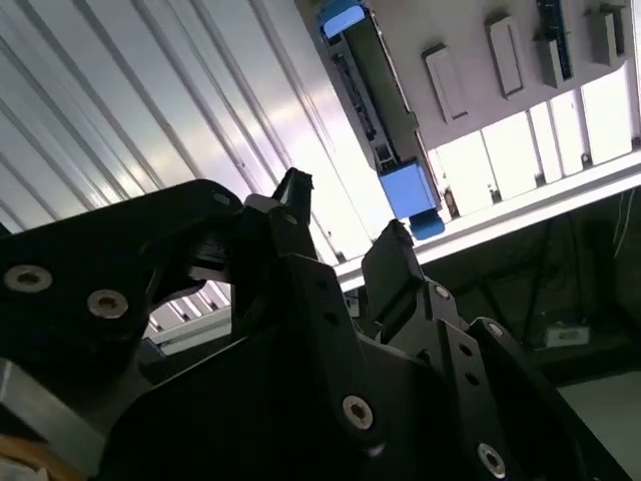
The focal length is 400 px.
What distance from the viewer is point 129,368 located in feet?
0.228

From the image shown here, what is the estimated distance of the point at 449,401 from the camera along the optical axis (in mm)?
79

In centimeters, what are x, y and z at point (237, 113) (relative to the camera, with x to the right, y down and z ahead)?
(-6.9, -10.5, 33.6)

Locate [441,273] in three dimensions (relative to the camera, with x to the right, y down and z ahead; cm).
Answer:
(42.4, 12.3, 137.7)

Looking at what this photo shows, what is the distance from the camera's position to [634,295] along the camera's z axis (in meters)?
1.407

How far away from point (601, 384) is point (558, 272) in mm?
635

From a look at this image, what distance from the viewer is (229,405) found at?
0.066 metres

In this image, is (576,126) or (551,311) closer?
(576,126)

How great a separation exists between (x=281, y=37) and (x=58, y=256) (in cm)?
28.1

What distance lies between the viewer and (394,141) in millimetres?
185

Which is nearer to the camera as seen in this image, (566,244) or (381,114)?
(381,114)

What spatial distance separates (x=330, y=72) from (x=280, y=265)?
0.846ft

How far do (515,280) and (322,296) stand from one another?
57.98 inches

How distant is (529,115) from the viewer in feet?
1.072

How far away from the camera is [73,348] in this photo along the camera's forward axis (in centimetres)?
6.0

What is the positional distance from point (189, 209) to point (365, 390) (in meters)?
0.060

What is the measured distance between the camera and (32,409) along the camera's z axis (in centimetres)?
6.1

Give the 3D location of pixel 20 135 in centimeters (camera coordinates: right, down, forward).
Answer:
(-26.7, -9.1, 35.1)

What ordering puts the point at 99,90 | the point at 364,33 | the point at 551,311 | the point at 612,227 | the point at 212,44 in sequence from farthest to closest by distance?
the point at 551,311
the point at 612,227
the point at 99,90
the point at 212,44
the point at 364,33

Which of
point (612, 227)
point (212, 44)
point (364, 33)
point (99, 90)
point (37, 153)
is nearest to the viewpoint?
point (364, 33)

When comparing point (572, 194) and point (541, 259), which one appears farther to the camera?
point (541, 259)

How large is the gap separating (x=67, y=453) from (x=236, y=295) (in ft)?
0.171

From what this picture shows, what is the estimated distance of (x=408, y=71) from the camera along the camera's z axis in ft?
0.994
